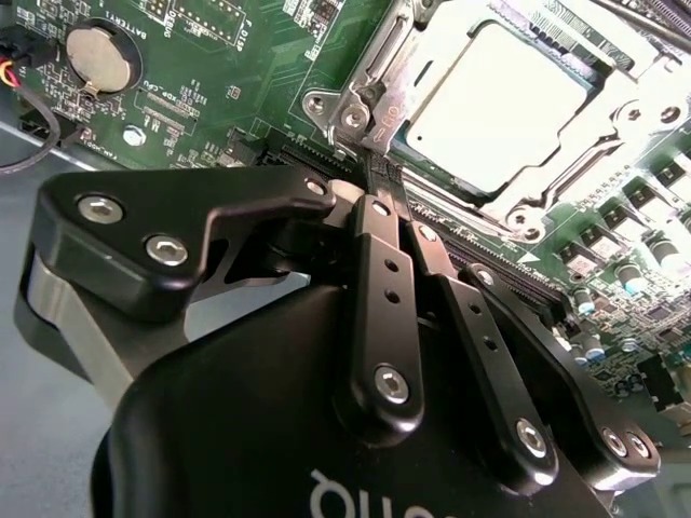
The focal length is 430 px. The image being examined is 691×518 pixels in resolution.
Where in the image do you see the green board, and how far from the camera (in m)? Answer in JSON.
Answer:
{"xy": [216, 65], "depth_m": 0.138}

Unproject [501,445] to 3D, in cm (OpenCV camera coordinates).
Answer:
(2.6, 3.1, 7.0)

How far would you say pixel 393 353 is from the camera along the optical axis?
0.245 feet

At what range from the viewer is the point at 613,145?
0.445ft

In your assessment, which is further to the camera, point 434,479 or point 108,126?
point 108,126

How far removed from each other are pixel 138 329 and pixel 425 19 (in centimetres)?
10.7

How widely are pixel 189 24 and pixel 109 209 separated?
85 millimetres

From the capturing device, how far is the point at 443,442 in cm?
7.3

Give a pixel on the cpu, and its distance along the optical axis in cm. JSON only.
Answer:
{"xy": [507, 103], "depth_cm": 12.8}

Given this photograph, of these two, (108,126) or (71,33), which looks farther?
(108,126)

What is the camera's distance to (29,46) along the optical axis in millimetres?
132

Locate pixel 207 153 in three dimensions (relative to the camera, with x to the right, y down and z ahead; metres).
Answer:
(-0.051, -0.039, 0.160)

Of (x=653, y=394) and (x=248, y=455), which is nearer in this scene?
(x=248, y=455)

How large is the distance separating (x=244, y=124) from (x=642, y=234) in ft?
0.502

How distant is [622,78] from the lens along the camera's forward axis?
120 mm

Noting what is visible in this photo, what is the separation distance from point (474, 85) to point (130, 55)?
0.355 feet

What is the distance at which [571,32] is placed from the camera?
0.118 meters

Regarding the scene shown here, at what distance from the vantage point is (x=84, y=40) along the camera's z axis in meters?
0.131

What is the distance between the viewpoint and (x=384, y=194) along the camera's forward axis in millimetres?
140
